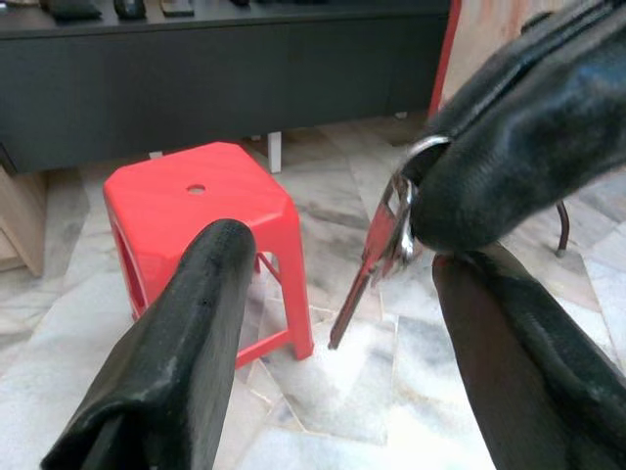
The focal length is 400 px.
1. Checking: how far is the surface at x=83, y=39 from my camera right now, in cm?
88.8
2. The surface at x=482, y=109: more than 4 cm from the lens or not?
Yes
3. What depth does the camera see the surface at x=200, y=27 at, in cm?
96.4
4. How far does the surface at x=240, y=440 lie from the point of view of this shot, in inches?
31.4
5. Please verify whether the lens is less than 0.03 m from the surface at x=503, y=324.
No
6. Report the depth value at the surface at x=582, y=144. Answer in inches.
2.4
